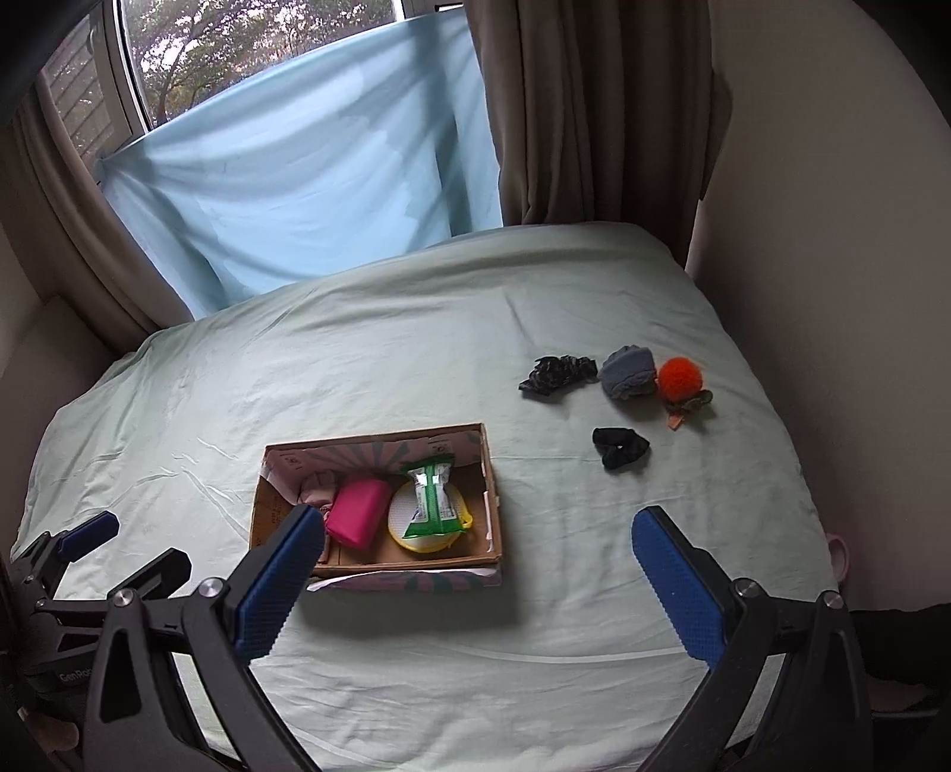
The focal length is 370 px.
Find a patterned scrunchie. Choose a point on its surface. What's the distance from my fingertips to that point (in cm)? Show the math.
Where the fingertips would meet: at (478, 505), depth ≈ 12.9 cm
Patterned scrunchie: at (556, 372), depth ≈ 53.0 cm
Forward = object depth − fingertip depth = 53.0 − 12.9 = 40.1 cm
Right of the fingertips ≈ 11.9 cm
Down from the fingertips ≈ -8.5 cm
Straight-line distance = √(forward² + right² + down²) = √(40.1² + 11.9² + (-8.5)²) = 42.7 cm
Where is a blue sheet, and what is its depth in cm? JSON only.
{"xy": [298, 179], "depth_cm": 77.3}
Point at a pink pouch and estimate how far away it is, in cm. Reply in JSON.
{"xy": [357, 511], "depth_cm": 44.0}
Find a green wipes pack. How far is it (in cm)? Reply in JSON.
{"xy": [431, 493], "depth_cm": 42.1}
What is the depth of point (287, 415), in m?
0.596
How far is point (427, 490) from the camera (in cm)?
42.4
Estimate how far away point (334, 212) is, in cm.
88.3
